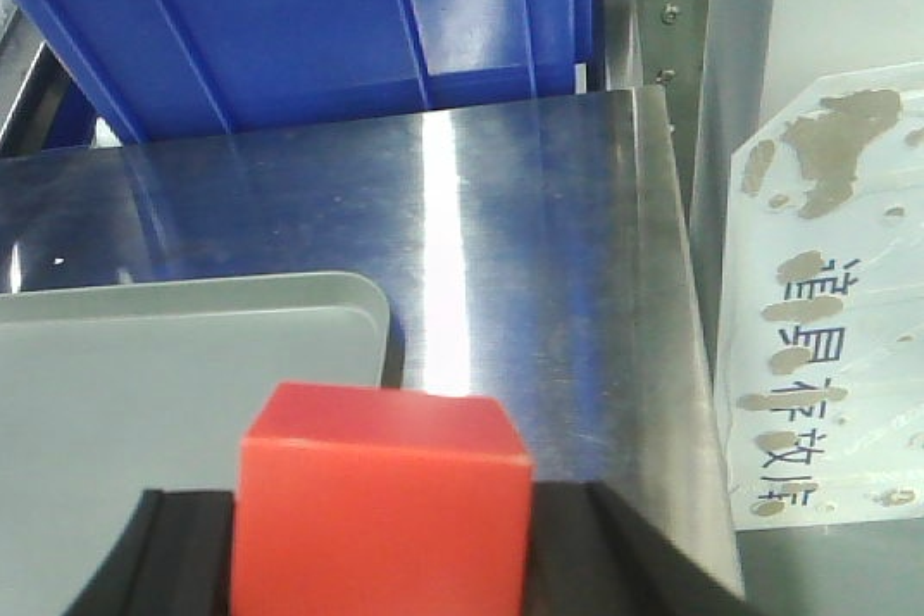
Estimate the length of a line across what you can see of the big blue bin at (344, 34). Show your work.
Real span ≈ 32.4 cm
Edges: (45, 34), (588, 34)
Span in the image = 588 - 45 = 543 px
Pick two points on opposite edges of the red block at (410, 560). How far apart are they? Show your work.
Real span ≈ 3.3 cm
Edges: (235, 545), (523, 570)
Span in the image = sqrt((523 - 235)^2 + (570 - 545)^2) = 289 px
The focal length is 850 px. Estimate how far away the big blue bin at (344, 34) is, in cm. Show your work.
Distance from the camera = focal length * real span / span in the image = 850 * 32.4 / 543 = 50.7 cm
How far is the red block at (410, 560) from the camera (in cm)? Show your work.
Distance from the camera = focal length * real span / span in the image = 850 * 3.3 / 289 = 9.7 cm
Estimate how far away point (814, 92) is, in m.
0.70
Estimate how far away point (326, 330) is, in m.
0.41
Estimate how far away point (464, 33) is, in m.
0.49
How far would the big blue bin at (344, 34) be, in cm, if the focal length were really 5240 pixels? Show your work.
Distance from the camera = focal length * real span / span in the image = 5240 * 32.4 / 543 = 312.7 cm
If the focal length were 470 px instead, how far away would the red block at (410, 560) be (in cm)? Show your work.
Distance from the camera = focal length * real span / span in the image = 470 * 3.3 / 289 = 5.4 cm
